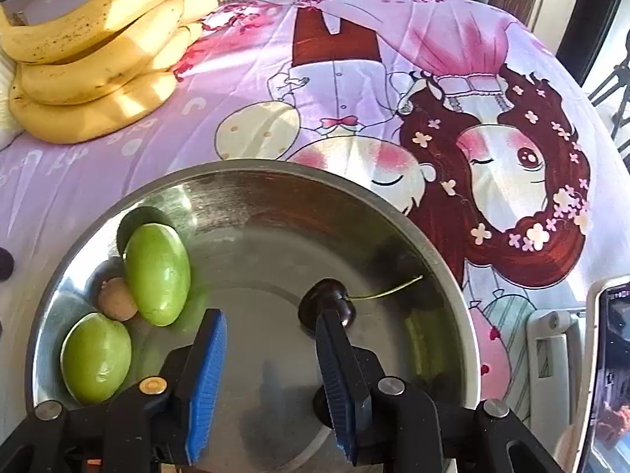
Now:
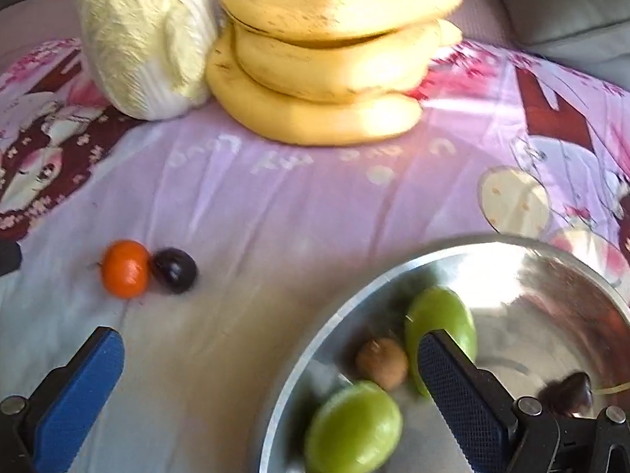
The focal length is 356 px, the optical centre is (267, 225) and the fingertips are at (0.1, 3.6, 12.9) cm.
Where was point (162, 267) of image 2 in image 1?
out of view
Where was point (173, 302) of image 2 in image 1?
[1, 287]
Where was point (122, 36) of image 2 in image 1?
out of view
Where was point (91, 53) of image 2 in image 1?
out of view
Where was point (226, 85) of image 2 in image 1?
[22, 112]
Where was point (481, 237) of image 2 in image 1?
[188, 171]
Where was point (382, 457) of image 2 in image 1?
[115, 375]
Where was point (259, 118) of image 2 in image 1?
[48, 130]
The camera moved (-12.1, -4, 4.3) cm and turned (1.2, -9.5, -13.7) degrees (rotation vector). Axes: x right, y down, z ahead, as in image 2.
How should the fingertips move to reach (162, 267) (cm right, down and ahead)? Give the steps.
Match in image 1: out of view, so can't triangulate
Depth: about 20.0 cm
Right of the camera: about -6.1 cm
Down from the camera: about 2.4 cm
From the fingertips = (right, down, depth) - fingertips = (-6.1, 2.4, 20.0) - (0.1, 3.6, 12.9) = (-6.2, -1.2, 7.1) cm
Would closing now pinch that exact spot? no
